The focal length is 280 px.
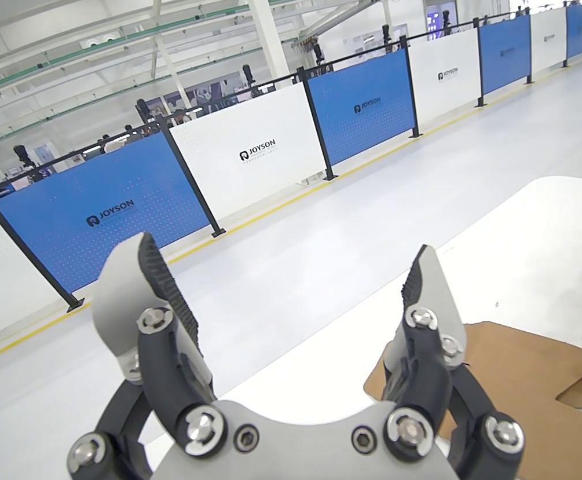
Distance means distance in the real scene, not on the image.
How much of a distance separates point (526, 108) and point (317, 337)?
14.539 feet

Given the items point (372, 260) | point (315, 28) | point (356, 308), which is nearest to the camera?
point (356, 308)

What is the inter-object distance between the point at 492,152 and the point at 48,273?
4081mm

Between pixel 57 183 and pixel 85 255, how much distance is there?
613mm

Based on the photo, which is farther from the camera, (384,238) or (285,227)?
(285,227)

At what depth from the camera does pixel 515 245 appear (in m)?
0.439

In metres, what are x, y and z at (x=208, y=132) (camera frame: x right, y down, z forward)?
(-0.727, -0.952, 2.489)

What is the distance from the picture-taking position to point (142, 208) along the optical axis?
96.26 inches

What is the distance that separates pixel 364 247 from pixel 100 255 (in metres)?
2.228

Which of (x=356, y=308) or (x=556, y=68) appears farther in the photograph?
(x=556, y=68)

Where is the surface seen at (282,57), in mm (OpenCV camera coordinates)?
(-88, -1973, 2985)

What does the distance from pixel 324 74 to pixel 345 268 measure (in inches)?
87.20

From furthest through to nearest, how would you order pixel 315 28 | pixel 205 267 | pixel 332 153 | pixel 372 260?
pixel 315 28
pixel 332 153
pixel 205 267
pixel 372 260

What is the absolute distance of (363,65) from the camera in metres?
2.986

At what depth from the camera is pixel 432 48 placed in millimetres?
3167

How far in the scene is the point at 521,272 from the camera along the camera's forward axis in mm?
390

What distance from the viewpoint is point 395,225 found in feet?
6.364

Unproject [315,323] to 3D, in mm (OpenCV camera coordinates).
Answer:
(127, 423, 1394)

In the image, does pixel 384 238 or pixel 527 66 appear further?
pixel 527 66

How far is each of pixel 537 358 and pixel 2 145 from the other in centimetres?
686.2

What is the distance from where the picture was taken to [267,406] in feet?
1.157

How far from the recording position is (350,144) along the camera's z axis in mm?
3205

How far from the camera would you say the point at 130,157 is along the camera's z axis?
7.548ft
